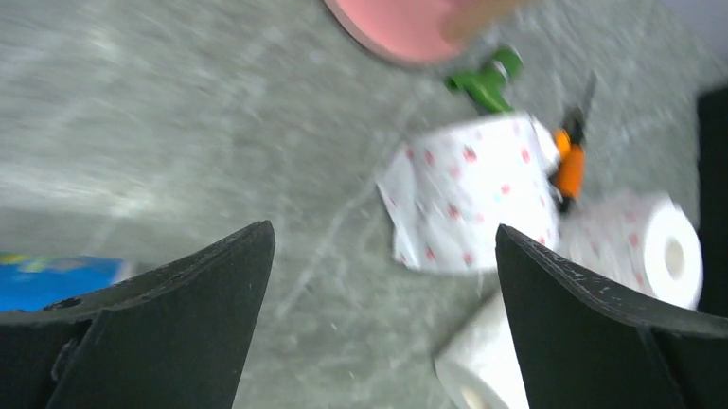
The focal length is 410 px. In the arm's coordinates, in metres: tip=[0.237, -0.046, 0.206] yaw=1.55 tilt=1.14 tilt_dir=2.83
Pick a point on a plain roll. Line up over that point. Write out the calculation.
Plain roll: at (477, 370)
Going straight down, the gripper lands at: (258, 243)
Error right in the image: about 0.155 m
Error up in the image: about -0.098 m
Image right, in the arm's axes = (cos(yaw), sin(yaw)) = (cos(1.55), sin(1.55)) = (0.021, 1.000)
Image up, in the arm's axes = (-sin(yaw), cos(yaw)) = (-1.000, 0.021)
Move = error right * image right + error up * image up = 0.155 * (0.021, 1.000) + (-0.098) * (-1.000, 0.021) = (0.101, 0.153) m
Target = tip + move = (0.237, -0.046) + (0.101, 0.153) = (0.338, 0.107) m
Length of the move = sqrt(0.101^2 + 0.153^2) = 0.183 m
Already lined up (within 0.02 m)? 0.183 >= 0.02, so no
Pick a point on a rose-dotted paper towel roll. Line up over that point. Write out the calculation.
Rose-dotted paper towel roll: at (464, 184)
Going straight down, the gripper lands at: (258, 243)
Error right in the image: about 0.131 m
Error up in the image: about 0.046 m
Image right, in the arm's axes = (cos(yaw), sin(yaw)) = (cos(1.55), sin(1.55)) = (0.021, 1.000)
Image up, in the arm's axes = (-sin(yaw), cos(yaw)) = (-1.000, 0.021)
Move = error right * image right + error up * image up = 0.131 * (0.021, 1.000) + 0.046 * (-1.000, 0.021) = (-0.043, 0.132) m
Target = tip + move = (0.237, -0.046) + (-0.043, 0.132) = (0.194, 0.086) m
Length of the move = sqrt((-0.043)^2 + 0.132^2) = 0.139 m
Already lined up (within 0.02 m)? 0.139 >= 0.02, so no
